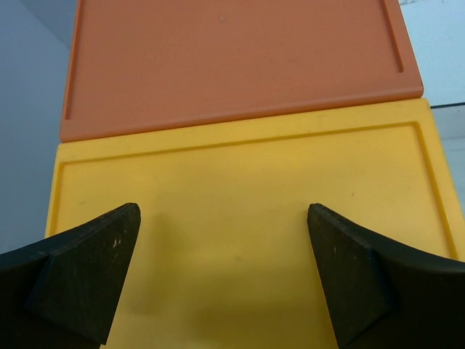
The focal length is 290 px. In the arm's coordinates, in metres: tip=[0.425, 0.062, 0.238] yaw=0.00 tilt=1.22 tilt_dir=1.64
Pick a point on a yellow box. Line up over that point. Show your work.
Yellow box: at (223, 273)
Spot straight below the gripper: (227, 214)
Error right in the picture ≈ -0.003 m
Error up in the picture ≈ -0.032 m
Picture right, in the arm's axes = (cos(yaw), sin(yaw)) = (cos(0.00), sin(0.00)) = (1.000, 0.000)
Picture up, in the arm's axes = (-sin(yaw), cos(yaw)) = (0.000, 1.000)
Move = error right × picture right + error up × picture up = -0.003 × (1.000, 0.000) + (-0.032) × (0.000, 1.000) = (-0.003, -0.032) m
Goal = tip + move = (0.425, 0.062) + (-0.003, -0.032) = (0.422, 0.030) m
Distance to move = √((-0.003)² + (-0.032)²) = 0.032 m
Lined up before the move (within 0.02 m)? 0.032 ≥ 0.02, so no
